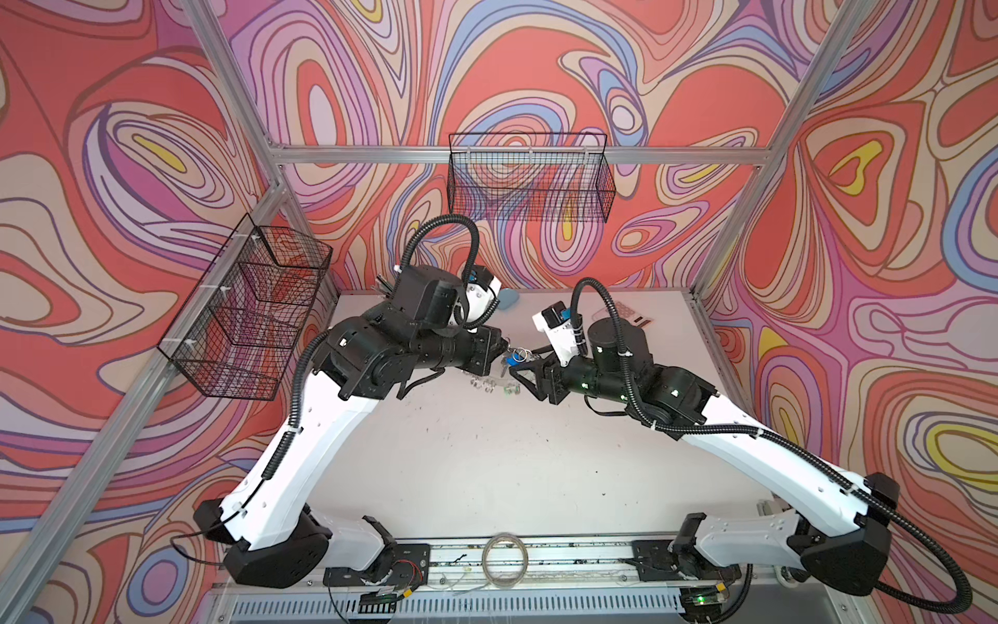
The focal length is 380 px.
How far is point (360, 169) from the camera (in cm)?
97.4
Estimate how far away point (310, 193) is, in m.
1.01
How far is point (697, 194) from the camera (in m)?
1.04
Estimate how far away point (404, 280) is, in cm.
42.2
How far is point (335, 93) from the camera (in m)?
0.84
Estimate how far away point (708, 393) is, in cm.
48.3
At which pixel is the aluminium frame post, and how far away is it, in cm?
(275, 148), 89.5 cm
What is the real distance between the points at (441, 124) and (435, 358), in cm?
67.5
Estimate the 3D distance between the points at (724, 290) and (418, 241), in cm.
106.3
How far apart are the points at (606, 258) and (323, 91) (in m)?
0.86
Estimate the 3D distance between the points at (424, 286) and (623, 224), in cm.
86.9
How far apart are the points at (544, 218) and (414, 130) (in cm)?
41.5
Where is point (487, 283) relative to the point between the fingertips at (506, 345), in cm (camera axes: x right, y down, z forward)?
-2.7, -9.1, -6.9
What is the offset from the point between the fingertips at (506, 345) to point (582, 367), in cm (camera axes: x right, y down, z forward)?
11.4, 3.0, -4.8
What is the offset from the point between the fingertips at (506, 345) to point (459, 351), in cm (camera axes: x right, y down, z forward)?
-6.2, 0.3, -11.5
